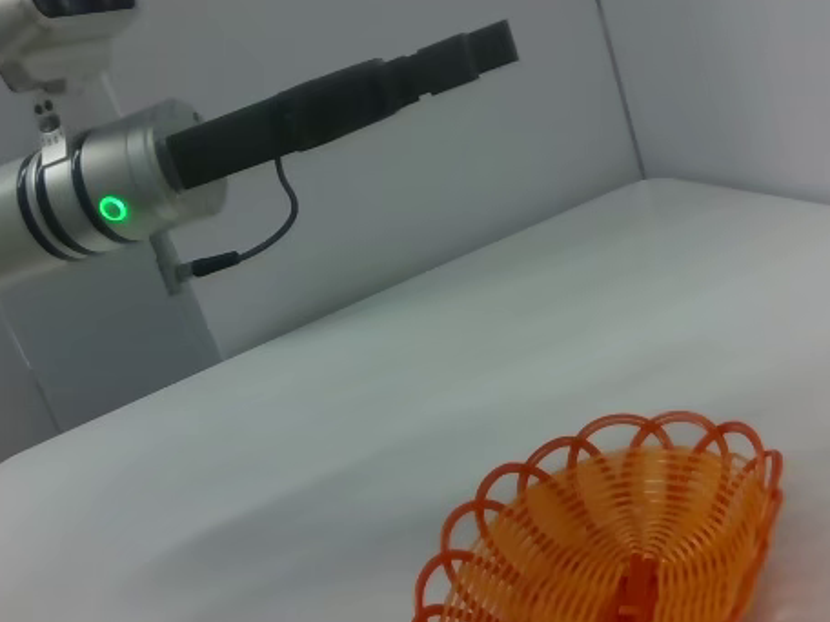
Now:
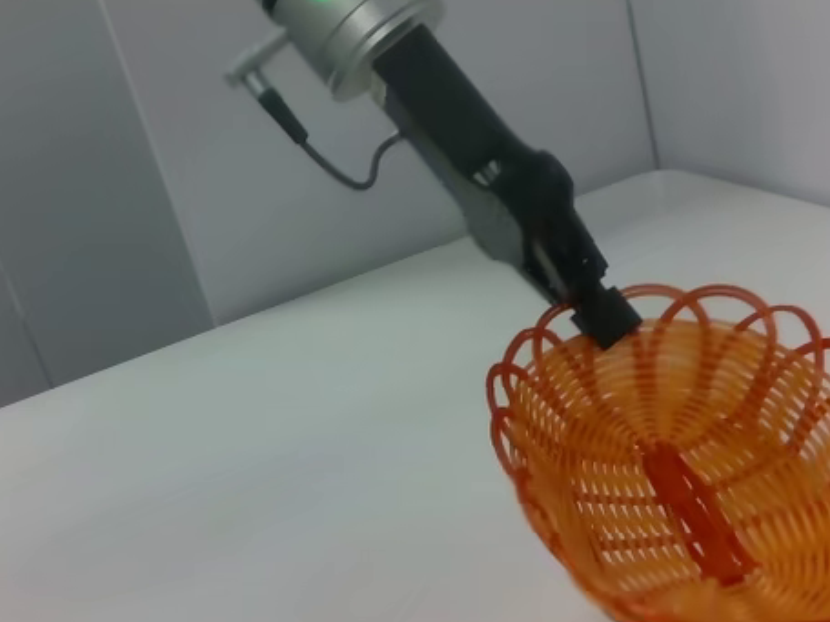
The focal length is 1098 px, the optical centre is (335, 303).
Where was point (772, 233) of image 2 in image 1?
[761, 232]
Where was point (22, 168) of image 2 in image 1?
hidden
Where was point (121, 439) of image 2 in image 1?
[137, 474]
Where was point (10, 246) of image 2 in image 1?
[14, 297]
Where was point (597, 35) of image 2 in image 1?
[577, 52]
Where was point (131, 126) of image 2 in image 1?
hidden
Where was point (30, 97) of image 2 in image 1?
[26, 149]
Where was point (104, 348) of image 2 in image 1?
[113, 391]
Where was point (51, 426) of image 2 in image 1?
[68, 467]
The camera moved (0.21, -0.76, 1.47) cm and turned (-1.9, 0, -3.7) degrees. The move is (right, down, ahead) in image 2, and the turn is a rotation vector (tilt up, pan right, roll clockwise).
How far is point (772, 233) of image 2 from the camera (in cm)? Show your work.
Same point in image 1: (761, 232)
Lens distortion: small
With the camera's turn undone = (761, 232) rotated by (1.9, 0, 3.7) degrees = (767, 223)
Disparity in y = 223 - 233 = -10 px
Pixels from centre = 223 - 303 = -80 px
Depth = (focal length · move down - pixels from centre · move ahead) / disparity = (1098 · (-0.76) - (-80) · 1.47) / (-10) = (-834.48 - (-117.6)) / (-10) = -716.88 / (-10) = 71.7 cm
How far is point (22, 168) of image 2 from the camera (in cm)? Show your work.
Same point in image 1: hidden, so can't triangulate
Estimated depth ≈ 115.7 cm
